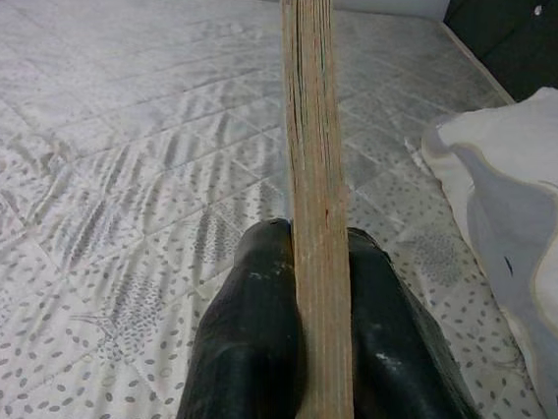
depth of the surface at column 110, row 329 ... 406 mm
the board located at column 313, row 157 z-depth ... 72 mm
depth reading for the surface at column 264, row 293 ... 63 mm
the board located at column 313, row 157 to the surface at column 56, row 30 dist ... 1063 mm
depth reading for the surface at column 310, row 196 ... 68 mm
farther from lens, the surface at column 56, row 30 or the surface at column 195, row 199 ... The surface at column 56, row 30
